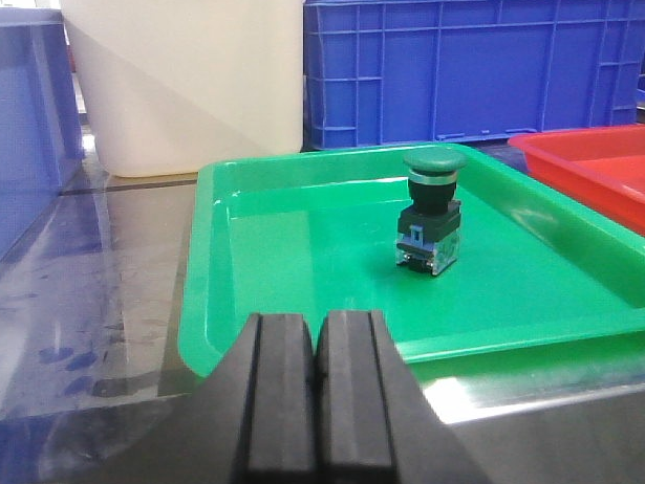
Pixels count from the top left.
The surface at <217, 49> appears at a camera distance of 49 centimeters.
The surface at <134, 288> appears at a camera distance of 33 centimeters.
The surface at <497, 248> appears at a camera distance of 36 centimeters.
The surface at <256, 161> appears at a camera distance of 48 centimeters.
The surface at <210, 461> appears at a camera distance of 7 centimeters.
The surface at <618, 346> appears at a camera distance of 23 centimeters.
